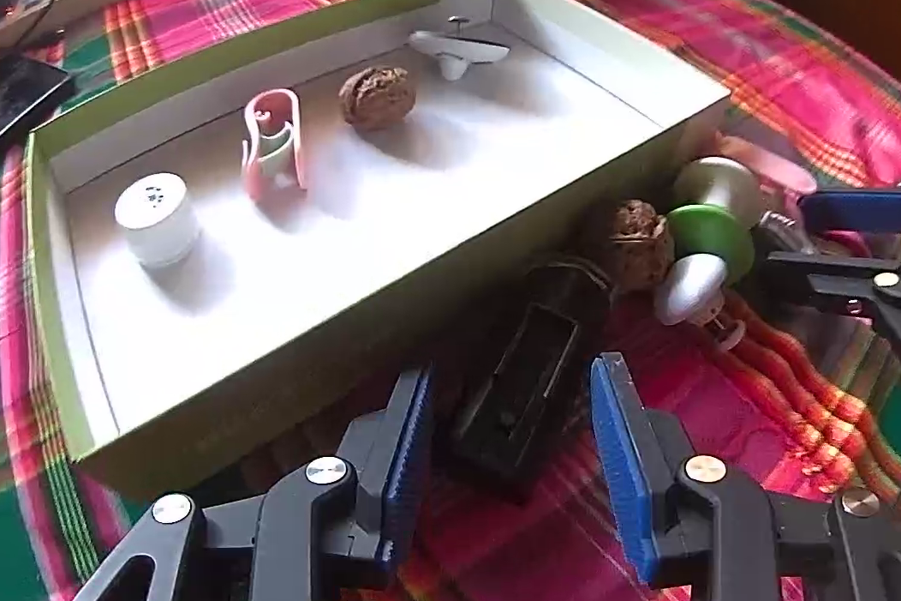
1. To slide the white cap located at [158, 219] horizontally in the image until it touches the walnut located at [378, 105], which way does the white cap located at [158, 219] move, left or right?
right
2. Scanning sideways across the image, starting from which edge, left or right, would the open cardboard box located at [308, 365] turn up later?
right
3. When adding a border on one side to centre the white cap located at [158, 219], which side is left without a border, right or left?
right
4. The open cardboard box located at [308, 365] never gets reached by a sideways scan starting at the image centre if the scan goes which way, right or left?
right
